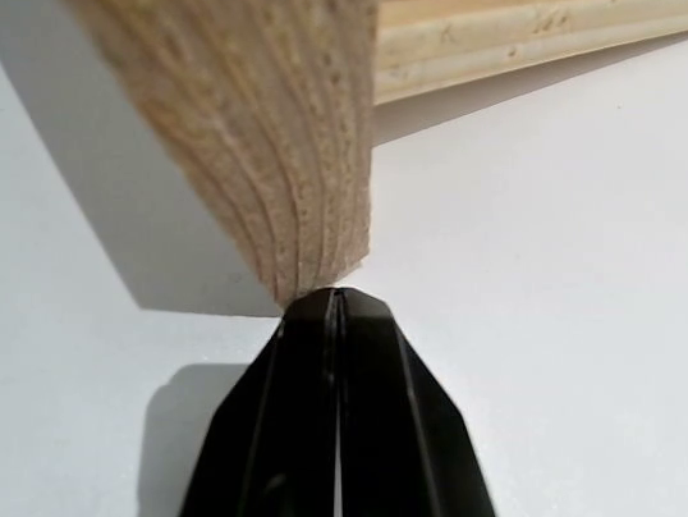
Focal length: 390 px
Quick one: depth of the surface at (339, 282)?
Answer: 10.3 centimeters
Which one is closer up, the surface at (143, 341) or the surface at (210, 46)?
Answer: The surface at (210, 46)
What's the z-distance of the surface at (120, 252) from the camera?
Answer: 10.4 centimeters
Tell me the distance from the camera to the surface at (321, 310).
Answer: 7.9 centimeters
